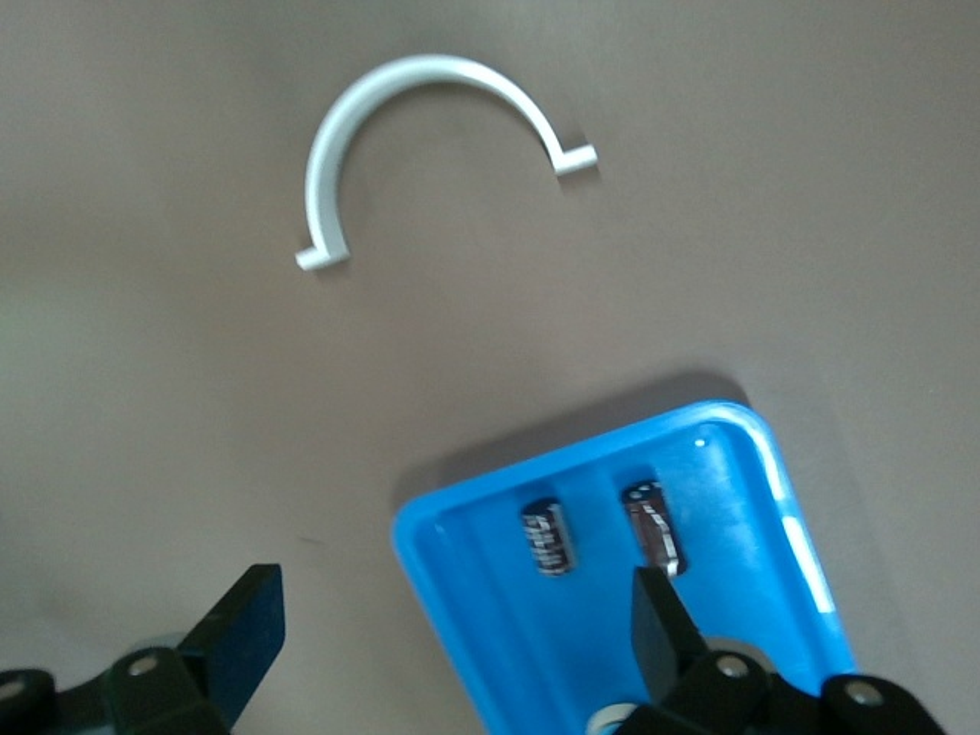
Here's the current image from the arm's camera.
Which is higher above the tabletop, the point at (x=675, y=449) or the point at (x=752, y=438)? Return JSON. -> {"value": "point at (x=752, y=438)"}
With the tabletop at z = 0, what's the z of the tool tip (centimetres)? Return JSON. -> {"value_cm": 25.0}
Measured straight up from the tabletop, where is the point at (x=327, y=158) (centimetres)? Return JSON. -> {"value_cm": 1.9}
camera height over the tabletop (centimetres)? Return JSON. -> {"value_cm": 38.9}
